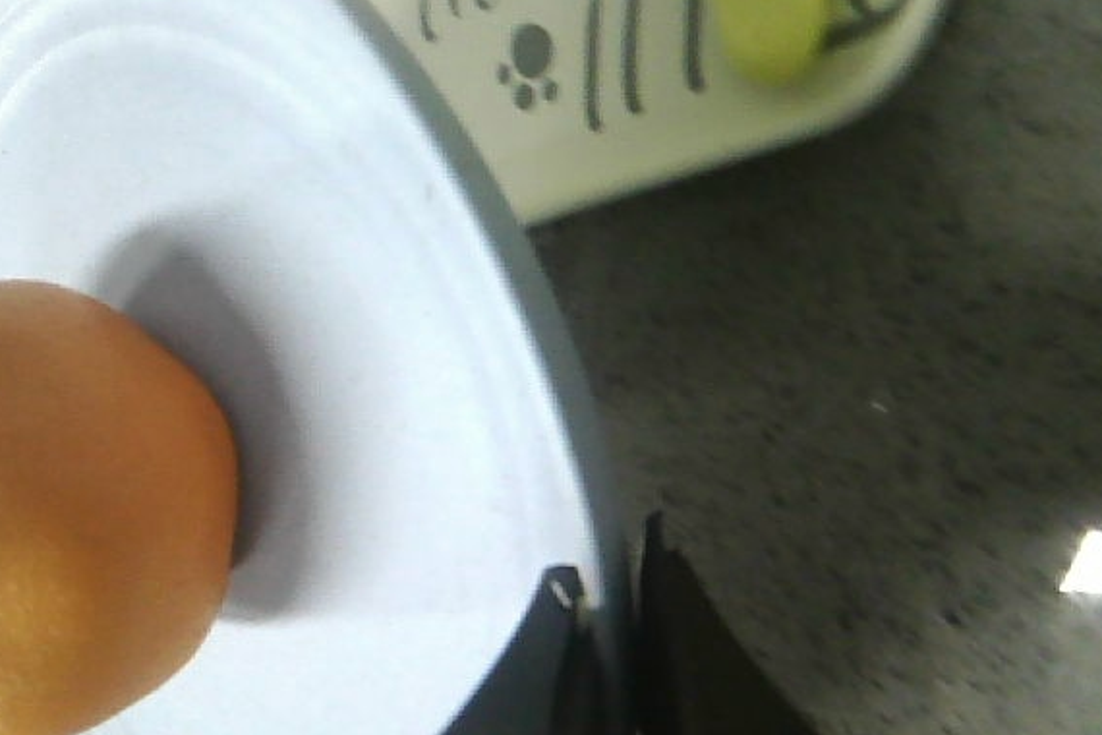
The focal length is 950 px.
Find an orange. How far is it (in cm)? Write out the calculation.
Location: (109, 440)
Edges: (112, 308), (112, 714)
Span in pixels = 714 - 308 = 406 px
True span: about 6.5 cm
Depth = focal length * true span / span in pixels = 950 * 6.5 / 406 = 15.2 cm
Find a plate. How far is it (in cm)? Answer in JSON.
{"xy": [215, 163], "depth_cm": 15.3}
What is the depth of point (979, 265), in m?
0.164
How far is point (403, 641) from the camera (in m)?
0.155
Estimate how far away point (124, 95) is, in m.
0.159
